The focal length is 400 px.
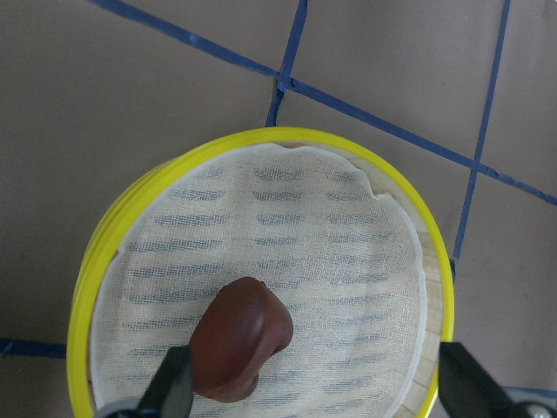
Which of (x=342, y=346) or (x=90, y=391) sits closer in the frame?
(x=90, y=391)

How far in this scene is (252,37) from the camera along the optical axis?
1.068 feet

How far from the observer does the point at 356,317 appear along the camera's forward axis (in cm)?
27.1

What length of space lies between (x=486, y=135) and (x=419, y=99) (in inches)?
4.02

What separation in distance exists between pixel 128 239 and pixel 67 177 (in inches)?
4.10

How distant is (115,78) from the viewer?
11.13 inches

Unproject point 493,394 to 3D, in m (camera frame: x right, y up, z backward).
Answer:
(0.059, -0.051, -0.111)

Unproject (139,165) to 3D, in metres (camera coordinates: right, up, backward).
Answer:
(-0.102, 0.032, -0.292)

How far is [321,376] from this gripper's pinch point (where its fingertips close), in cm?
11.3

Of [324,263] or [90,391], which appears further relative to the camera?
[324,263]

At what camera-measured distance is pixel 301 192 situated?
249 millimetres

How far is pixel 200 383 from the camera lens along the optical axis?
8.02 inches

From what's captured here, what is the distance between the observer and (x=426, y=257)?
0.264 m

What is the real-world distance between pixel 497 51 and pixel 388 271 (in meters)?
0.324

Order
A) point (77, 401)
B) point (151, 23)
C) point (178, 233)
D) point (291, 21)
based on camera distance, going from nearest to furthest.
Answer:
point (77, 401), point (178, 233), point (151, 23), point (291, 21)

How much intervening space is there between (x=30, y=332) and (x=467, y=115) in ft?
1.450

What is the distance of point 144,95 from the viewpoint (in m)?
0.291

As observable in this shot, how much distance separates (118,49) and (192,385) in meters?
0.236

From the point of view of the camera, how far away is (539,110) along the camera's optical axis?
0.485m

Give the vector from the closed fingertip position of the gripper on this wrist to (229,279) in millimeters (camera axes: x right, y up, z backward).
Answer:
(-42, 18, -74)

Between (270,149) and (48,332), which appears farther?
(48,332)

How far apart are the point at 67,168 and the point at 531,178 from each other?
49.2cm

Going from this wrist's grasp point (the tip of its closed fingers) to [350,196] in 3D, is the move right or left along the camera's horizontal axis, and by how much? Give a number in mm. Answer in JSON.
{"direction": "right", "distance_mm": 33}

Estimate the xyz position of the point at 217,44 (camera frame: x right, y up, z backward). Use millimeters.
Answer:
(-49, 129, -313)

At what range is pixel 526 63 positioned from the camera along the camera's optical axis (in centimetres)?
47.2

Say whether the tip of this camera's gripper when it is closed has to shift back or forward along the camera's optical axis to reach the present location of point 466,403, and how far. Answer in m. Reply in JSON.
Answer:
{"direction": "back", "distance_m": 0.036}

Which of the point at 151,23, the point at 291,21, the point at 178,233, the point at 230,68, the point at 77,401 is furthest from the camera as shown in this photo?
the point at 291,21
